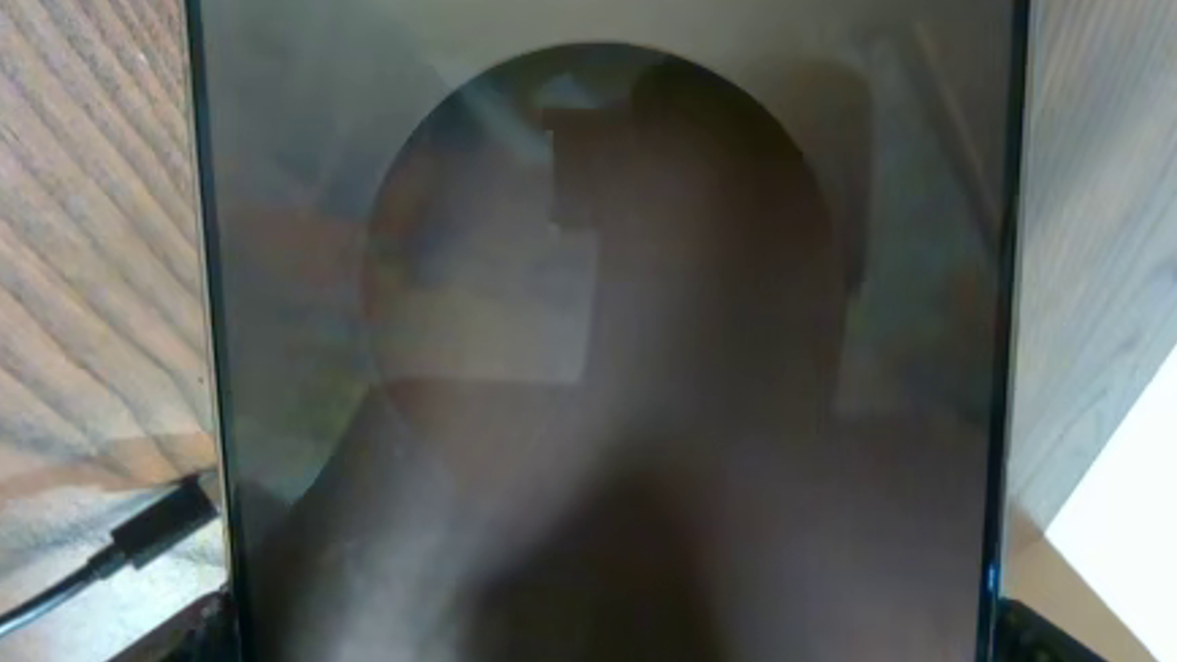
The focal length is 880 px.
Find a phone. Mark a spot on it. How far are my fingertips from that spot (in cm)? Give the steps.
Where the fingertips would meet: pixel (626, 649), depth ≈ 9.5 cm
Phone: pixel (608, 90), depth ≈ 8.1 cm
Ahead = object depth - fingertip depth = 8.1 - 9.5 = -1.4 cm
Right of the fingertips ≈ -0.1 cm
Down from the fingertips ≈ -5.6 cm
Straight-line distance = sqrt(ahead^2 + right^2 + down^2) = sqrt((-1.4)^2 + (-0.1)^2 + (-5.6)^2) = 5.8 cm
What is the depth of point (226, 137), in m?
0.082
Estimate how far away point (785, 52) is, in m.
0.080
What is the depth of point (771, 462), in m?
0.086
